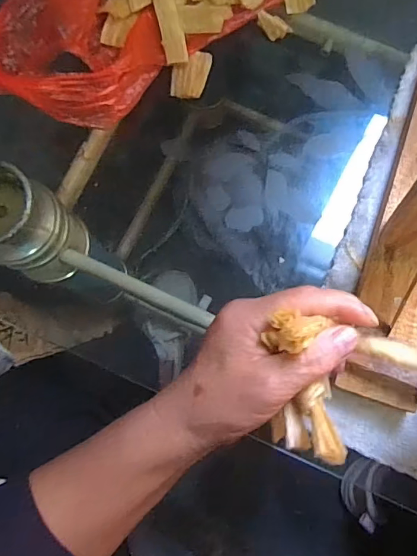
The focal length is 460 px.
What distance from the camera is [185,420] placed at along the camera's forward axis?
0.868 feet

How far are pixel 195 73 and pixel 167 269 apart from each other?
1.389ft

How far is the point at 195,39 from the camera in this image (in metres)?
0.388

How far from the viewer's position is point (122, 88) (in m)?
0.370

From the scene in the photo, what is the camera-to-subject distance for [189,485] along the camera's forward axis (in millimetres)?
755

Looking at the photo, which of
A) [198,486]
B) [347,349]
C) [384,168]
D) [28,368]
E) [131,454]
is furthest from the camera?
[198,486]

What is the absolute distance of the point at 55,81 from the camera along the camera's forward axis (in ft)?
1.135

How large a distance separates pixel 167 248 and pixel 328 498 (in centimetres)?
50.1

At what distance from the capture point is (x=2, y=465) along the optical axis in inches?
16.46

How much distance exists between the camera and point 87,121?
37.6 centimetres

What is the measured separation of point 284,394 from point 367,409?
116mm

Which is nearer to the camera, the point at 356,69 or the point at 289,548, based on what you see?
the point at 356,69

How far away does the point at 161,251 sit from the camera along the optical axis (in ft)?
2.502

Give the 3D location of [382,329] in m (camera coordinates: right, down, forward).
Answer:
(0.119, 0.035, 0.307)

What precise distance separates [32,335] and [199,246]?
0.319 metres

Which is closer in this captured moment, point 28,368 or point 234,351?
point 234,351

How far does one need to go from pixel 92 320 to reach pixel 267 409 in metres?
0.454

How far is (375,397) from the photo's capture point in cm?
30.9

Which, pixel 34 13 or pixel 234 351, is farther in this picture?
pixel 34 13

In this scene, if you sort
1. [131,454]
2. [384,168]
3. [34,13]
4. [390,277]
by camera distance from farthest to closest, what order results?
[34,13]
[384,168]
[390,277]
[131,454]

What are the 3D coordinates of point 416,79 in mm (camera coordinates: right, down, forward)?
(170, -162, 366)

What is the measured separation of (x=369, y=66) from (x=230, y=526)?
69.2 centimetres

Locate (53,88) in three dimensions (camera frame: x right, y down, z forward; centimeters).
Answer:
(-11.1, -13.8, 34.8)
